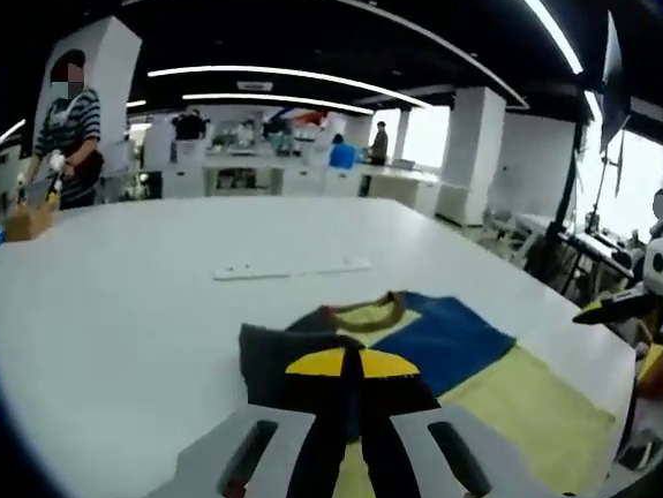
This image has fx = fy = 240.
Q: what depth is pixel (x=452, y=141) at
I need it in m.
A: I'd say 3.634 metres.
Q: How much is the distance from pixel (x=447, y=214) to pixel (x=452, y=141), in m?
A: approx 1.379 metres
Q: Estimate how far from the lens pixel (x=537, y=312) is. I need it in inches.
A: 13.8 inches, roughly.
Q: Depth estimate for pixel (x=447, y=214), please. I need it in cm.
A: It's roughly 361.5 centimetres from the lens.
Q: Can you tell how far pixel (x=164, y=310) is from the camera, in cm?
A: Pixel (x=164, y=310) sits about 28.7 centimetres away.
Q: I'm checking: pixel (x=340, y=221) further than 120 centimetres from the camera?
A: no
